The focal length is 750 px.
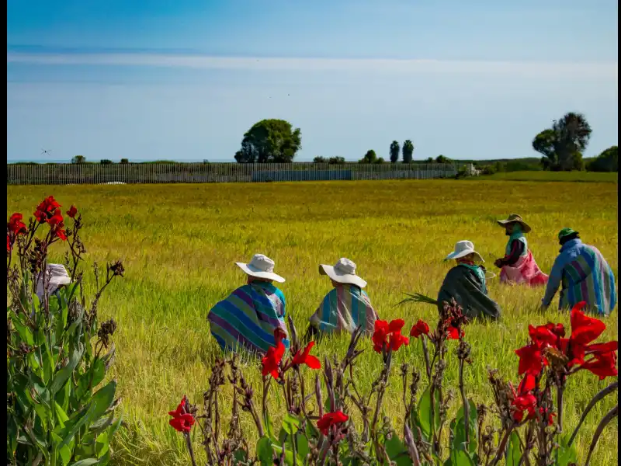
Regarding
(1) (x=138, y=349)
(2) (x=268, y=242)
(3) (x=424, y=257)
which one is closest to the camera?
(1) (x=138, y=349)

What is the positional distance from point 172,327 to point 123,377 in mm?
1699

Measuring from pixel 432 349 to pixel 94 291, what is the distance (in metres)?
5.31

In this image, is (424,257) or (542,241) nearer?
(424,257)

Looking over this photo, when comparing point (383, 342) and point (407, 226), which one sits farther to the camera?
point (407, 226)

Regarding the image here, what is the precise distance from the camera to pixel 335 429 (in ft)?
5.14

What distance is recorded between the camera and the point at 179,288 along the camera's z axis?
10185 mm

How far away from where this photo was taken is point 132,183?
68676mm

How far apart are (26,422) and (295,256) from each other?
10.9 m

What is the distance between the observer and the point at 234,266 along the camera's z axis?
12606 mm

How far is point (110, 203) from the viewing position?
112 feet

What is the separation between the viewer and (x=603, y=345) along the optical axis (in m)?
1.45

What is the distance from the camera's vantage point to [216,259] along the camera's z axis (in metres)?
13.7

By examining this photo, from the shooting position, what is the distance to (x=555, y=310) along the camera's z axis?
27.7ft

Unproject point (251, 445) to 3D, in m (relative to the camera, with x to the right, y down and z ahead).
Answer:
(-0.31, 1.09, 3.84)

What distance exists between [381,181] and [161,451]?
69617mm

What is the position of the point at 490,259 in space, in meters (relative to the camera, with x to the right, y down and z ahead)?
(3.40, 0.51, 14.15)

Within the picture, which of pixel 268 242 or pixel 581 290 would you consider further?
pixel 268 242

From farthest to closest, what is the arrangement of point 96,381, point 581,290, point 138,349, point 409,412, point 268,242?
point 268,242, point 581,290, point 138,349, point 96,381, point 409,412

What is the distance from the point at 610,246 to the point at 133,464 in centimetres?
1495

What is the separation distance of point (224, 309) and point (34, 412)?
2626mm

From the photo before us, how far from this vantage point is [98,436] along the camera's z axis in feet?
11.2

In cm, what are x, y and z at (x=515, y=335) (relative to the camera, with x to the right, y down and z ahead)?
(195, 97, 710)
